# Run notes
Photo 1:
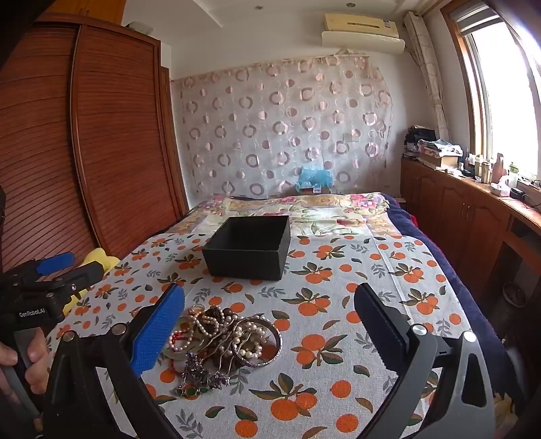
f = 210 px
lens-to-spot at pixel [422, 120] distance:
1.57 metres
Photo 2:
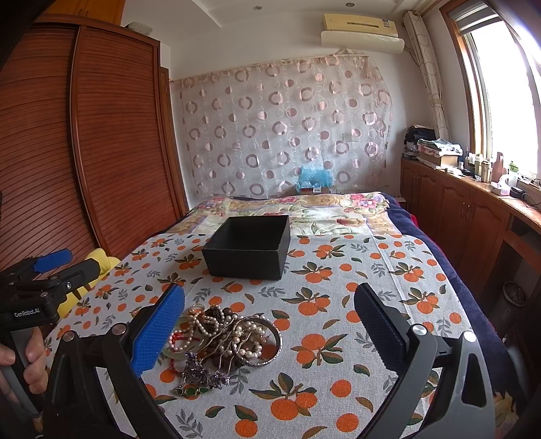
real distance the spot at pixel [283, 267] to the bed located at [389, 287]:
0.17 metres
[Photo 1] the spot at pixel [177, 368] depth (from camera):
0.19 metres
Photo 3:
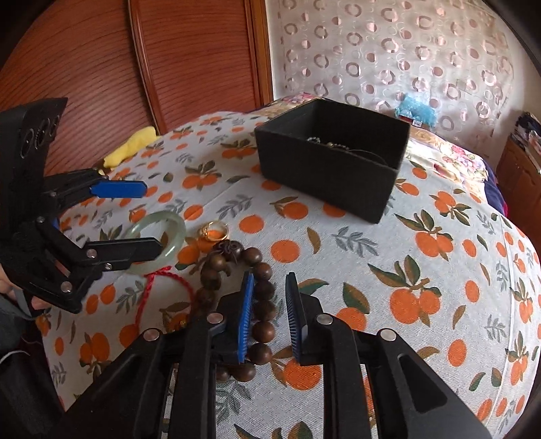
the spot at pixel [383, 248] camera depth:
0.15 metres
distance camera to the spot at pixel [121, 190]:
0.16 metres
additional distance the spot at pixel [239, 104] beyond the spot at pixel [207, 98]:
0.19 metres
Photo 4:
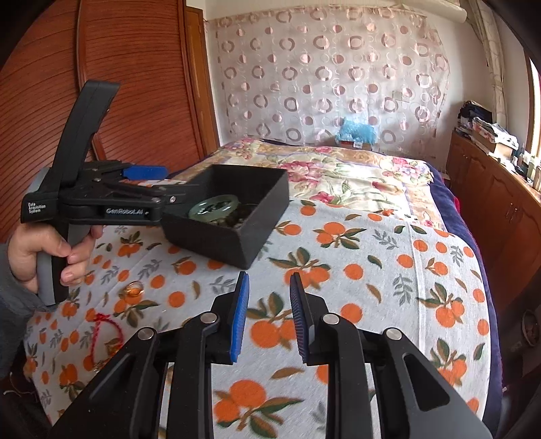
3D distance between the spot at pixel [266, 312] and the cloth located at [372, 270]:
0.12 metres
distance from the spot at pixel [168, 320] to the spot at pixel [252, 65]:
2.21 metres
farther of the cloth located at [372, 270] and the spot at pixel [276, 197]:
The spot at pixel [276, 197]
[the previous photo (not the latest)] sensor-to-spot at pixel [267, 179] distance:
0.21 metres
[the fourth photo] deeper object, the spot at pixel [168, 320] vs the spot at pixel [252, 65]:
The spot at pixel [252, 65]
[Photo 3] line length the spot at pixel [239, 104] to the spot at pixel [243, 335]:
1.28 metres
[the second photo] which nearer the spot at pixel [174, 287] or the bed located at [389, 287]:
The spot at pixel [174, 287]
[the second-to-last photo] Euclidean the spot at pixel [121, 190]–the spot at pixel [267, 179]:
0.15 metres
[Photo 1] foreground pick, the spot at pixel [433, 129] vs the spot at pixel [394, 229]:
The spot at pixel [394, 229]
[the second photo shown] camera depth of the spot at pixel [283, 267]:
0.33 metres
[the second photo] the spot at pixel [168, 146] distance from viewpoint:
1.27 metres
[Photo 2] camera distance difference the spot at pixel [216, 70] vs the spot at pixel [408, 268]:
1.44 metres
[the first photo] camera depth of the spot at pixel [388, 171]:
1.89 metres
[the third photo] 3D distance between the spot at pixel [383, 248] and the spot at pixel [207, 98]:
1.08 metres
